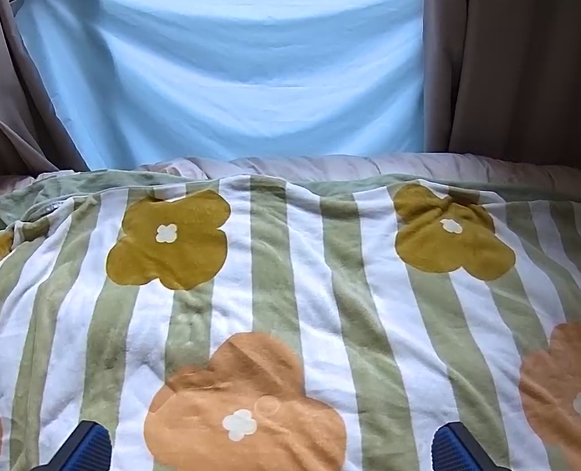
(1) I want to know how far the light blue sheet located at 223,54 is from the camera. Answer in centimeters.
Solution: The depth is 94.8 centimeters.
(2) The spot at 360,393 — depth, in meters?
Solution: It's about 0.472 meters away.
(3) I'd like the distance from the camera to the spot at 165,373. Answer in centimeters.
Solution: About 52.4 centimeters from the camera.
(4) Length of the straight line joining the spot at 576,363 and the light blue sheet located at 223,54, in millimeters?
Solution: I'd say 1053 millimeters.
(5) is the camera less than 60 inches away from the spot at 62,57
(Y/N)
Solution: Y
